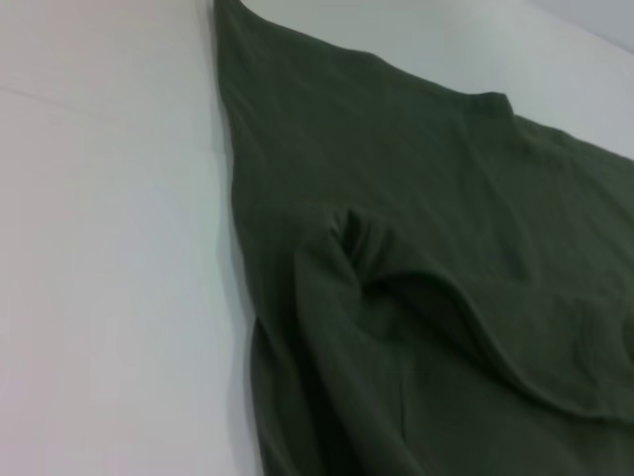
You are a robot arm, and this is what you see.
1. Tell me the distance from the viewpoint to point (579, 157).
21.0 inches
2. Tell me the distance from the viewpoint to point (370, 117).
16.3 inches
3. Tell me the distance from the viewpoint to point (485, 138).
18.6 inches
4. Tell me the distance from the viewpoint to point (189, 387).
8.6 inches
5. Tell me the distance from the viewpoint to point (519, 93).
23.0 inches
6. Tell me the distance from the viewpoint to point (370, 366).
10.1 inches
